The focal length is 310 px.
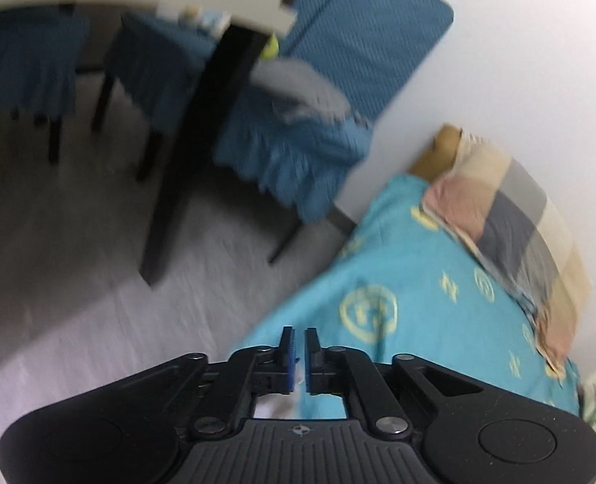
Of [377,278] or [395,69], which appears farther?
[395,69]

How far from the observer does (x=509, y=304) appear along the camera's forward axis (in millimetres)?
608

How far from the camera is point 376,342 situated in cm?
31.0

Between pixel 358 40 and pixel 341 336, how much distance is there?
0.916 meters

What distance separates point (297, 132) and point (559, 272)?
81.1 cm

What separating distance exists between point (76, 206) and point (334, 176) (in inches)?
27.32

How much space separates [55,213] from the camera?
640 mm

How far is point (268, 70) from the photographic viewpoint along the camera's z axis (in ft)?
2.129

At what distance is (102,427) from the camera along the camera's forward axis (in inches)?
1.92

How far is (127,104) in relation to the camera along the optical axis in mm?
1069

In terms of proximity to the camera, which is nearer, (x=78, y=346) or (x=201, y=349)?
(x=78, y=346)

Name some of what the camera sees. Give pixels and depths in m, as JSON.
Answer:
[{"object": "blue chair", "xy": [298, 158], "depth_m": 0.710}, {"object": "grey floor", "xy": [90, 303], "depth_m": 0.557}, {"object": "dark-legged table", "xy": [199, 137], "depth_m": 0.467}]

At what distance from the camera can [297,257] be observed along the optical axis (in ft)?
3.285

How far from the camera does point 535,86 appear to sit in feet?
2.227

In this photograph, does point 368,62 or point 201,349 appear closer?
point 201,349

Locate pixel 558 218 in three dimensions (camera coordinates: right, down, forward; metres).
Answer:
(0.762, -0.082, 0.673)

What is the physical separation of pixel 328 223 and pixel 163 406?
116.1 cm

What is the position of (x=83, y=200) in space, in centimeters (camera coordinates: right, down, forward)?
(-60.0, -12.5, 71.5)
